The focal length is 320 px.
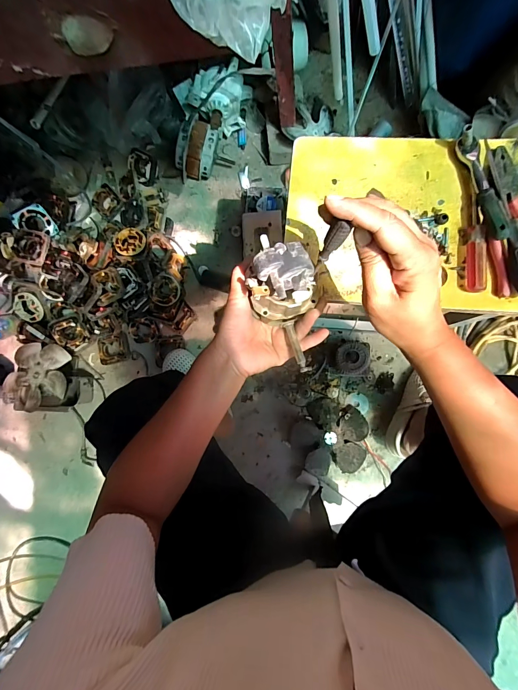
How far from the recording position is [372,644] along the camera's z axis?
239 millimetres

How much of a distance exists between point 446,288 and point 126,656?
0.48m

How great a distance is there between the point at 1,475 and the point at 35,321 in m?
0.45

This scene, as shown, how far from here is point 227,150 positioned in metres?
0.93

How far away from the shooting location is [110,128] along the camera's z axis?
88.8 centimetres

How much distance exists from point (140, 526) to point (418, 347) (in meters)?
0.30

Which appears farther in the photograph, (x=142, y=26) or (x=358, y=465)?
(x=358, y=465)

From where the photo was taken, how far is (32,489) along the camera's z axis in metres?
0.90

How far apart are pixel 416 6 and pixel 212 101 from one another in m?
0.49

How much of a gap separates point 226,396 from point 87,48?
403 mm

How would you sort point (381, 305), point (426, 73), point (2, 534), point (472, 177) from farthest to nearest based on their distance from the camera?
point (2, 534) > point (426, 73) > point (472, 177) > point (381, 305)

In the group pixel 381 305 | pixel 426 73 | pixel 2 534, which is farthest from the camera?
pixel 2 534

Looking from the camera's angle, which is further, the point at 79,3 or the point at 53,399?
the point at 53,399

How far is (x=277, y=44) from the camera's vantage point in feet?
2.09

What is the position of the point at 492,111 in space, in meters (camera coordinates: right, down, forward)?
(0.538, -0.540, 0.743)

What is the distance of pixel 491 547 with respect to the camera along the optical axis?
0.35 m

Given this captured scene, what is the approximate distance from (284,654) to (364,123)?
1117 millimetres

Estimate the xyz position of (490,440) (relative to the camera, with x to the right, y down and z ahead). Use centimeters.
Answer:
(20.0, 8.3, 27.8)

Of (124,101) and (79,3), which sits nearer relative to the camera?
(79,3)

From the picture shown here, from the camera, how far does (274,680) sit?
0.686ft

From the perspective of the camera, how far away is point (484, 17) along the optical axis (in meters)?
0.66

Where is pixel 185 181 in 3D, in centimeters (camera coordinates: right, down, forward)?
(-21.4, -47.6, 93.6)

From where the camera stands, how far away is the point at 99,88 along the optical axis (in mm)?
863
